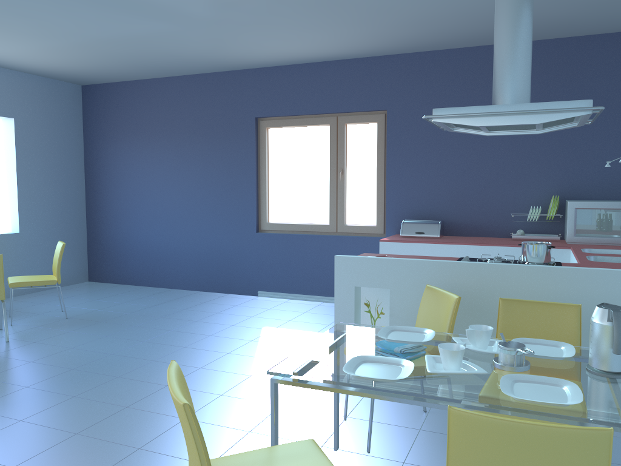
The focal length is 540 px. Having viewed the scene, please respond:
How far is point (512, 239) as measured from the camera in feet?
15.4

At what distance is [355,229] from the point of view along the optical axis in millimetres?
5554

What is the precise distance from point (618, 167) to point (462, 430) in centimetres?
412

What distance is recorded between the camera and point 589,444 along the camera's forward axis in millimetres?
1154

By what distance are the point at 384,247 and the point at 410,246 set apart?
9.0 inches

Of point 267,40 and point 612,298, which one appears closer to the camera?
point 612,298

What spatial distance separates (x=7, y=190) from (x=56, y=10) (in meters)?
2.89

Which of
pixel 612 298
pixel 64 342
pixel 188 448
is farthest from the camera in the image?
pixel 64 342

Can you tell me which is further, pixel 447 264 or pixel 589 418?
pixel 447 264

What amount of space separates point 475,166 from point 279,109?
2116mm

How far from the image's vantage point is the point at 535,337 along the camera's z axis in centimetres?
241

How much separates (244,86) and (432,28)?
2275 mm

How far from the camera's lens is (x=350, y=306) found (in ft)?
10.6

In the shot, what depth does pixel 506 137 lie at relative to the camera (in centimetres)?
488

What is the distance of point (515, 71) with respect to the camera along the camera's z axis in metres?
2.99

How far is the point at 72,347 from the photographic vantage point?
409 centimetres

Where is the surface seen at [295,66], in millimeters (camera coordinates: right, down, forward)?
(-162, -1743, 5632)

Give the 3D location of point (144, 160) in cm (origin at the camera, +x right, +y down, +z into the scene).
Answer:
(-200, -87, 649)

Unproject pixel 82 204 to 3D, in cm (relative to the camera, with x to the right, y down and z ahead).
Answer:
(-291, -36, 686)

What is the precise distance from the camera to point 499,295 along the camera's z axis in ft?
9.53

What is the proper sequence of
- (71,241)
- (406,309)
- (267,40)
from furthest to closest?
(71,241) → (267,40) → (406,309)

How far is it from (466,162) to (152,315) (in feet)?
10.8

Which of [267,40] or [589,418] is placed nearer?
[589,418]
